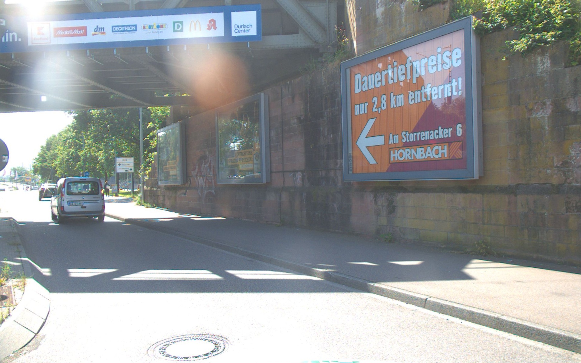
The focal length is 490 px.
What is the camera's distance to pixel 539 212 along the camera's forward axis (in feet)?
26.3

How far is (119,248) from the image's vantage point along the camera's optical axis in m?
12.8

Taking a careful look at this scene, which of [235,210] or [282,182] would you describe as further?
[235,210]

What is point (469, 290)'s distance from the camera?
658 cm

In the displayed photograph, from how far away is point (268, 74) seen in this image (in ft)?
59.7

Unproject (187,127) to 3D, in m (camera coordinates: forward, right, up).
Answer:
(22.95, -5.05, 2.27)

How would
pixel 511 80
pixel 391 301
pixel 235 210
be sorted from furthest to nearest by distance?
pixel 235 210 > pixel 511 80 > pixel 391 301

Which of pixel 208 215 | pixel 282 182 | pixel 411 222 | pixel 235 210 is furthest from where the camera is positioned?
pixel 208 215

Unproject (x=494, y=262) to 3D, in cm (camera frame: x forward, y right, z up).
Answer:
(844, 343, -139)

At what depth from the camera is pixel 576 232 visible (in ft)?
24.6

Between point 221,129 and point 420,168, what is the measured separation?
10437 millimetres

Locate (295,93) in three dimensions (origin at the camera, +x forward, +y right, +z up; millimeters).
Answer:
(14580, 2, 2415)

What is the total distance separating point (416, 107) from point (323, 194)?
4151mm

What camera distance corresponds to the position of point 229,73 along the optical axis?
18.3 m

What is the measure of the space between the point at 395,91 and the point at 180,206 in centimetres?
1592

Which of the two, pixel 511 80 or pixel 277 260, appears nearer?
pixel 511 80

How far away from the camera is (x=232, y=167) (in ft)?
59.3

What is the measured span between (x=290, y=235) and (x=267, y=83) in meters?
6.93

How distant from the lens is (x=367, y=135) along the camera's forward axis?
37.5 feet

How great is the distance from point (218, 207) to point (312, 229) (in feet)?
23.1

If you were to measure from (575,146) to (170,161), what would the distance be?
20.2m

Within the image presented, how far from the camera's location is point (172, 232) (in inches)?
611

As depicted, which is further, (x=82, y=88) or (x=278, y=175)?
(x=82, y=88)
